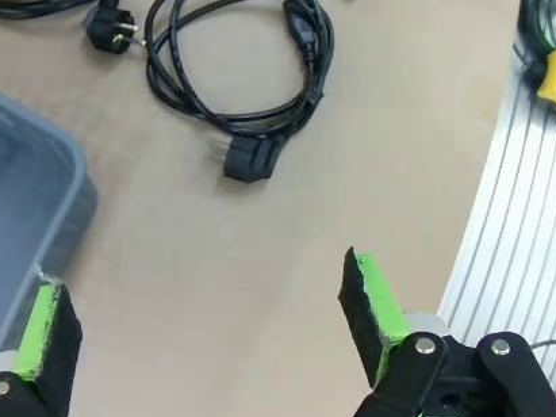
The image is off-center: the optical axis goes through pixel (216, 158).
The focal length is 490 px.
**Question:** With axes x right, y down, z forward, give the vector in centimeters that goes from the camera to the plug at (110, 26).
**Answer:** (-8.6, -10.5, 37.6)

